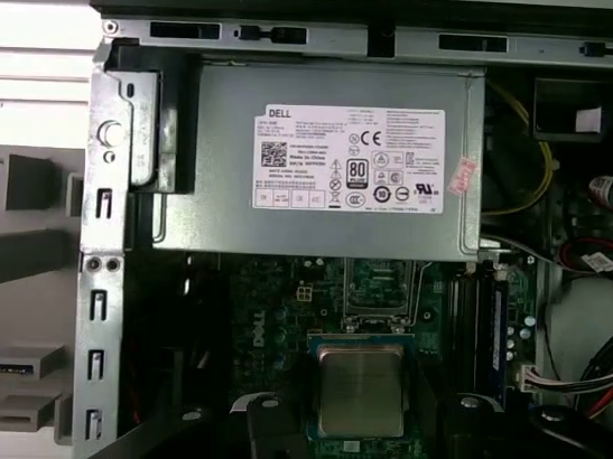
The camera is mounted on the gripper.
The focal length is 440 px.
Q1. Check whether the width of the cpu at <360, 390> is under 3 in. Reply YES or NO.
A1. YES

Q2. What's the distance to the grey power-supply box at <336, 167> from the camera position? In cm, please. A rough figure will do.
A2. That's 18 cm.

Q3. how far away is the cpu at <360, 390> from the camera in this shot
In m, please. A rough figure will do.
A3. About 0.15 m from the camera.

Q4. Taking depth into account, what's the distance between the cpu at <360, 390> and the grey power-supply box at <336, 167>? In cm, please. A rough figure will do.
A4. roughly 8 cm

